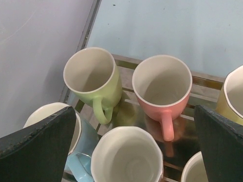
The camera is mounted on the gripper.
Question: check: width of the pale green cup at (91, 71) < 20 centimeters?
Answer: yes

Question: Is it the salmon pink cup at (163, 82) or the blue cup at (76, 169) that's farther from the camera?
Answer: the salmon pink cup

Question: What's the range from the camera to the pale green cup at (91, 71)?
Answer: 37.0 centimeters

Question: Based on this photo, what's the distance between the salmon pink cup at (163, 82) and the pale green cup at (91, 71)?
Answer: 12.8 centimeters

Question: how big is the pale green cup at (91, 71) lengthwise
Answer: 10.6 centimeters

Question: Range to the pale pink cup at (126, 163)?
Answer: 33.5 centimeters

